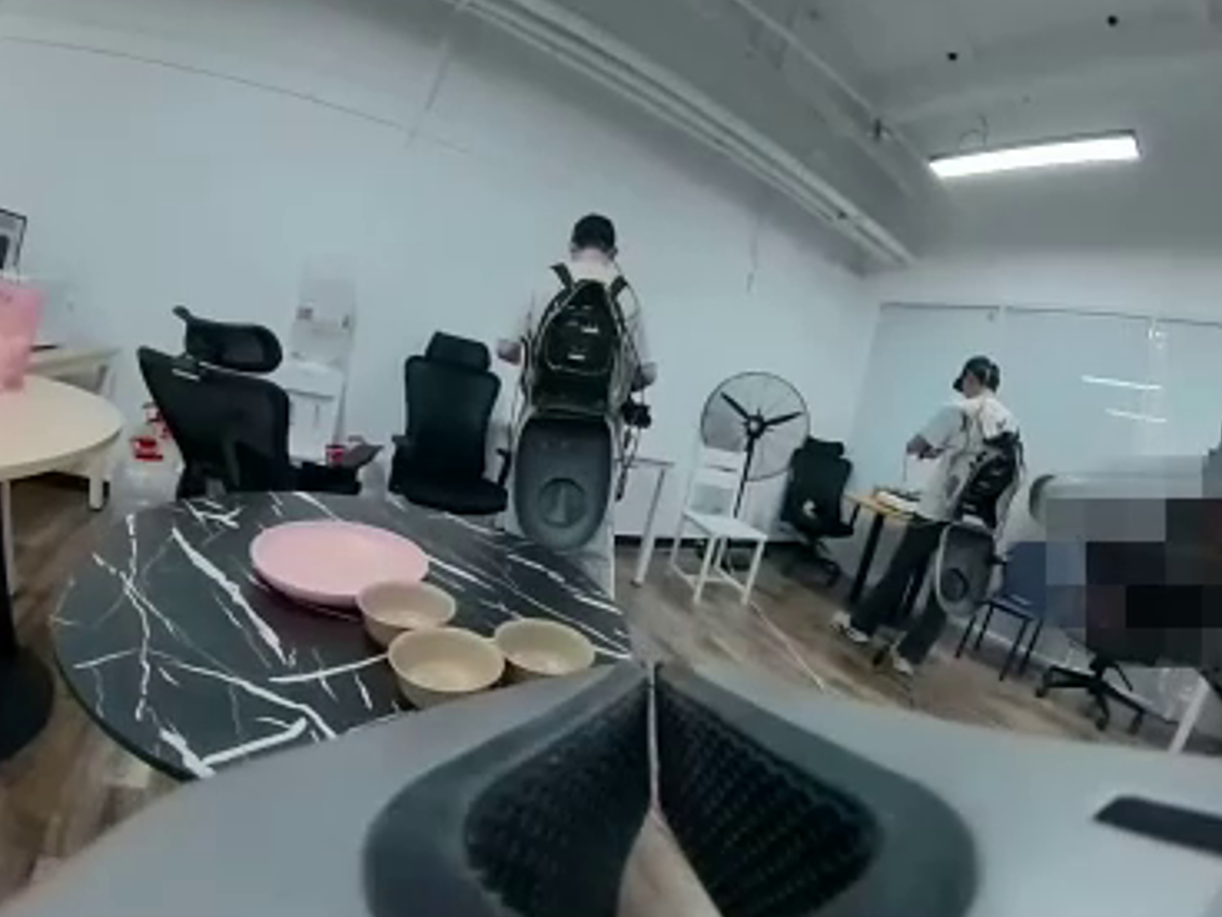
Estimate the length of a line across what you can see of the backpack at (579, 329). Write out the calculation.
True span ≈ 44.7 cm
Edge pixels: (574, 413), (583, 281)
Span in the image = √((583 - 574)² + (413 - 281)²) = 132 px
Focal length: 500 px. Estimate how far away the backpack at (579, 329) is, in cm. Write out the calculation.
Depth = focal length × true span / span in the image = 500 × 44.7 / 132 = 169.3 cm
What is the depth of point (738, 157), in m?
2.910
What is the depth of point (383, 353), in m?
2.310
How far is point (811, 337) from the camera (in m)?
3.998
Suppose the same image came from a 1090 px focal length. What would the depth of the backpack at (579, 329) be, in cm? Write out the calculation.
Depth = focal length × true span / span in the image = 1090 × 44.7 / 132 = 369.1 cm
